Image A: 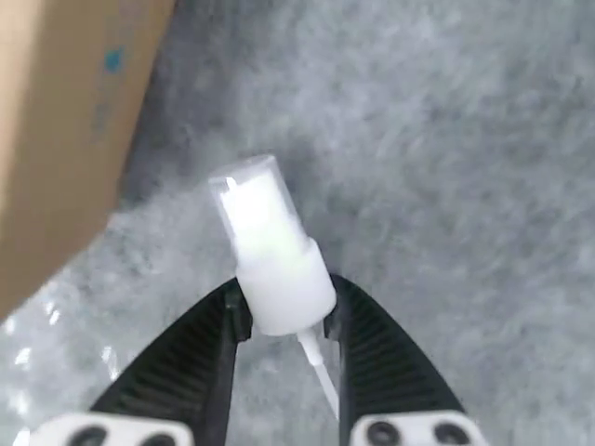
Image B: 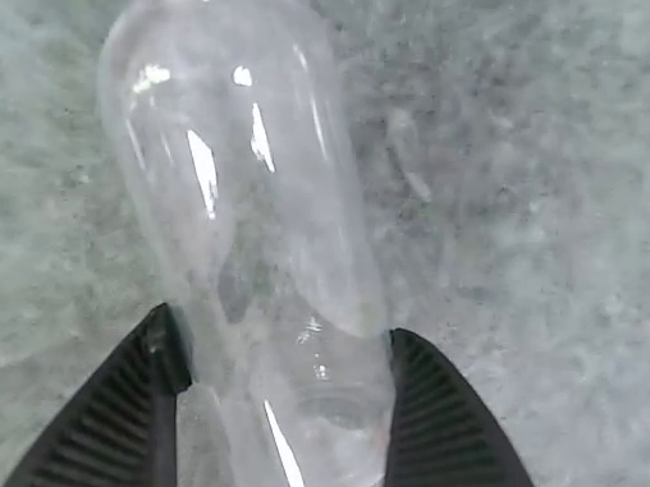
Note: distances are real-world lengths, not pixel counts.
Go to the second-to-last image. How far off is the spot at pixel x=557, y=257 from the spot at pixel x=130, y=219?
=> 12.3 cm
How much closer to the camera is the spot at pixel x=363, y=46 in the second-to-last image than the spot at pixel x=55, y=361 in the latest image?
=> 5.9 cm
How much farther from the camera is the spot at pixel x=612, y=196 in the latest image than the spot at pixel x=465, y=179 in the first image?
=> 6.5 cm
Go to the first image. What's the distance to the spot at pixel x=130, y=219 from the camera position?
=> 11.7 cm
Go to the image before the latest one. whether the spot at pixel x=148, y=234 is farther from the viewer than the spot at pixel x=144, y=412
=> Yes
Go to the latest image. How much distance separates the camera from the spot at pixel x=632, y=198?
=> 18.0 cm
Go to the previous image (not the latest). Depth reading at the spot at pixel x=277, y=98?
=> 10.6 cm
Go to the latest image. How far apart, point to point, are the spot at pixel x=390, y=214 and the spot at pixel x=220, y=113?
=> 5.9 cm
